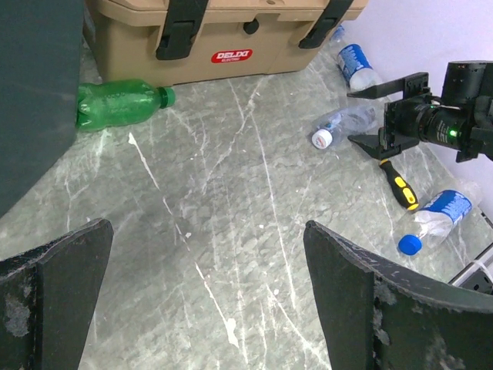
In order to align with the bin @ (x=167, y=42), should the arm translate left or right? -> left
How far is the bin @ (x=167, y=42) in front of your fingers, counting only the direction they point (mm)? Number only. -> 324
